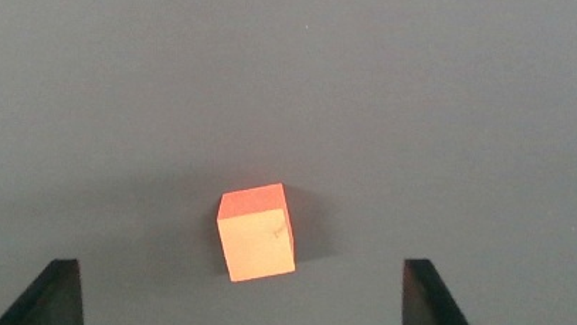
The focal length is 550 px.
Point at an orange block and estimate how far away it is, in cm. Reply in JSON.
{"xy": [253, 217], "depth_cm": 49.0}
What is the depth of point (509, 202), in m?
0.548
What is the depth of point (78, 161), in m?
0.542
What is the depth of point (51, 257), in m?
0.562
